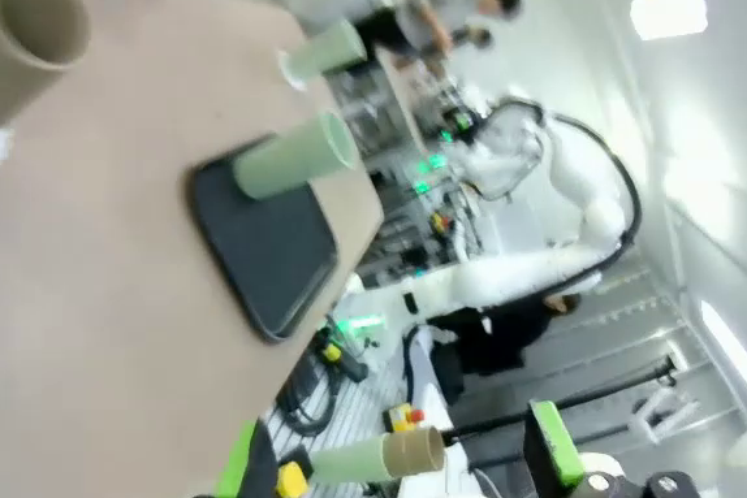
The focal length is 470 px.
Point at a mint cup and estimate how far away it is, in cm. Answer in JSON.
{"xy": [318, 148], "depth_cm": 60.3}
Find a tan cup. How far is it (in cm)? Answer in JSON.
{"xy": [26, 31], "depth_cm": 24.5}
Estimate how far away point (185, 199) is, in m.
0.54
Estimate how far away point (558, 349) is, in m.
4.44
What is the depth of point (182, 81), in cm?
59.7
